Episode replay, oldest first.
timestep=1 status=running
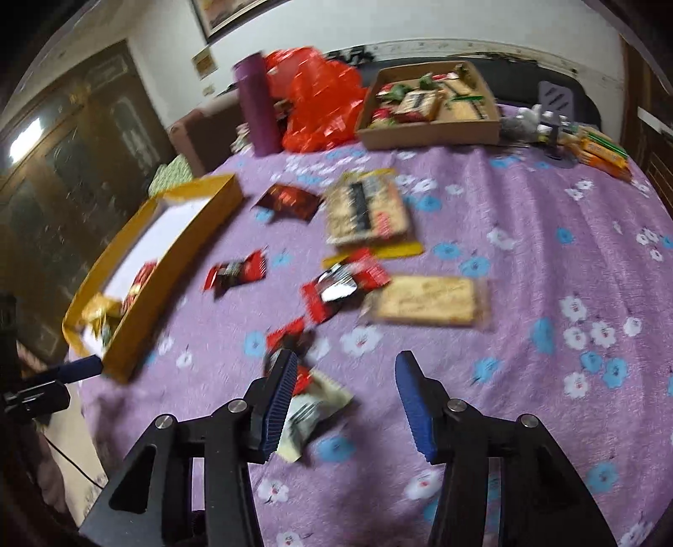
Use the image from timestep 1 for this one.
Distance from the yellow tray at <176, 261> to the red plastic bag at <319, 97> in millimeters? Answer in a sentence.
The distance of the red plastic bag at <319, 97> from the yellow tray at <176, 261> is about 336 mm.
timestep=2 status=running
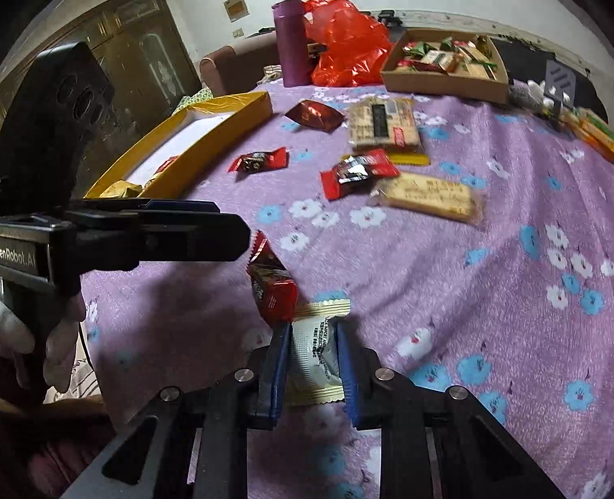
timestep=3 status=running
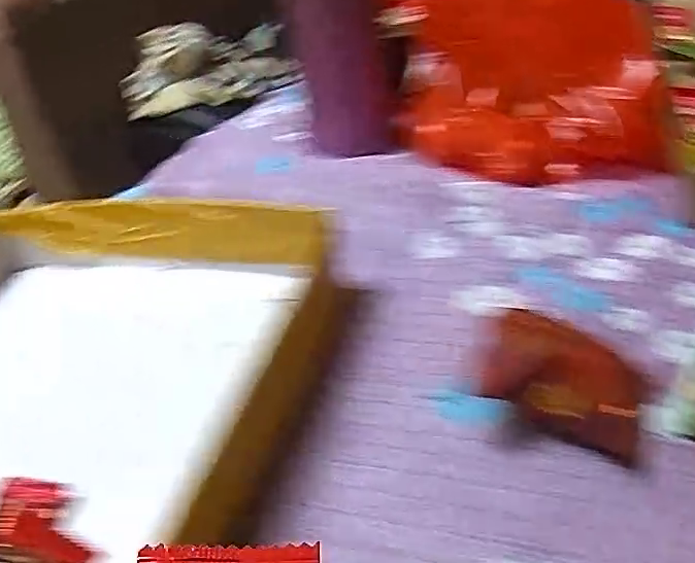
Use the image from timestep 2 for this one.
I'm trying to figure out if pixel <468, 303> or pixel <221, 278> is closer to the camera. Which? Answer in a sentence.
Out of pixel <468, 303> and pixel <221, 278>, closest to the camera is pixel <468, 303>.
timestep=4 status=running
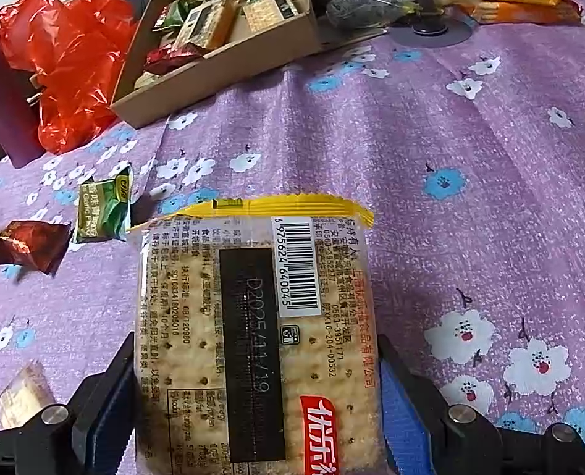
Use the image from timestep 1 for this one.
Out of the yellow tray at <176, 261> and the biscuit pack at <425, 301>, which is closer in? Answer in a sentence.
Between the yellow tray at <176, 261> and the biscuit pack at <425, 301>, the one closer to the camera is the biscuit pack.
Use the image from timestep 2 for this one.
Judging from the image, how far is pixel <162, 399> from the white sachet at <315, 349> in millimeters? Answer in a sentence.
distance from pixel <162, 399> to the white sachet at <315, 349> is roughly 71 mm
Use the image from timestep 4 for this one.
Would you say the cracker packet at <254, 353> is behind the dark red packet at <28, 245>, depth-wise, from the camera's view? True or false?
False
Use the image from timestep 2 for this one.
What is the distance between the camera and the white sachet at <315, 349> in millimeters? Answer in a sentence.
The z-distance from the camera to the white sachet at <315, 349> is 109 mm.
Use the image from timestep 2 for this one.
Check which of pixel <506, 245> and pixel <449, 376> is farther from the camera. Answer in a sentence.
Between pixel <506, 245> and pixel <449, 376>, the greater distance from the camera belongs to pixel <506, 245>.
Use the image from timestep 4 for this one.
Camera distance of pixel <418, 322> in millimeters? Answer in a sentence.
Pixel <418, 322> appears at a camera distance of 140 mm.
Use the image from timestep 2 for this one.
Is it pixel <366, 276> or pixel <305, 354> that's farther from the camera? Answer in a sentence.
Given pixel <366, 276> and pixel <305, 354>, the farther one from the lens is pixel <366, 276>.
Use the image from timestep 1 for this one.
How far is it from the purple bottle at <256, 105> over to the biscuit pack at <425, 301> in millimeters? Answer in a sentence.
As the crow flies, the purple bottle at <256, 105> to the biscuit pack at <425, 301> is 457 mm.
